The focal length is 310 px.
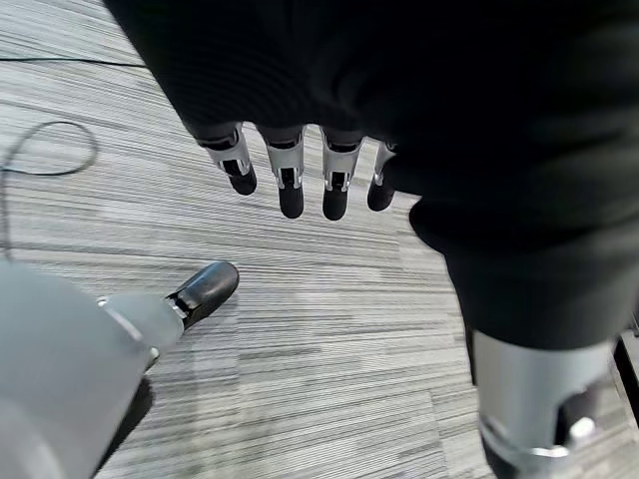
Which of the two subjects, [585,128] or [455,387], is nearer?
[585,128]

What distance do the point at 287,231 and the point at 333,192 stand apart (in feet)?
1.701

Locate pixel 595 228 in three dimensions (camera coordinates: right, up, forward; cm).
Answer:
(4.9, 0.5, 5.7)

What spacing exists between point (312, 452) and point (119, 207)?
1.875ft

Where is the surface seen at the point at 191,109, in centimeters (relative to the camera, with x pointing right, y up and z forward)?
(-3.7, 4.1, 8.5)

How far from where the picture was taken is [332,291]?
0.703 m

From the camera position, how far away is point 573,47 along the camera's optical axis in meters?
0.043

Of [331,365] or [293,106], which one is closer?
[293,106]

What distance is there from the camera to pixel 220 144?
0.121 meters

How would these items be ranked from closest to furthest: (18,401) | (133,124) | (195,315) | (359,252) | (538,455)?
(538,455) → (18,401) → (195,315) → (133,124) → (359,252)

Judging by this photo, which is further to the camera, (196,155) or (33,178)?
(196,155)

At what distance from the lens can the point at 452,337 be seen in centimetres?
83.0

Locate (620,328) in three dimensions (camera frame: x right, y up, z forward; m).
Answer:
(0.066, -0.016, 0.070)

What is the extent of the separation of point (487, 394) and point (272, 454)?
582 mm

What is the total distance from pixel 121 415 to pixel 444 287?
809mm

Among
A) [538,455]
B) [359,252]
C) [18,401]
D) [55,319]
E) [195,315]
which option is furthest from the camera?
[359,252]

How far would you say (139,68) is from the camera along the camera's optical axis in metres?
0.652

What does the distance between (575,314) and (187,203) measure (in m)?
0.649

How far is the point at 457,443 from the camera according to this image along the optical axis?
2.428 ft

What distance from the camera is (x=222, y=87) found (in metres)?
0.075

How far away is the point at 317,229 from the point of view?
731mm

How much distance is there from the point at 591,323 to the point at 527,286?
17 millimetres

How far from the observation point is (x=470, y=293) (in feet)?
0.258
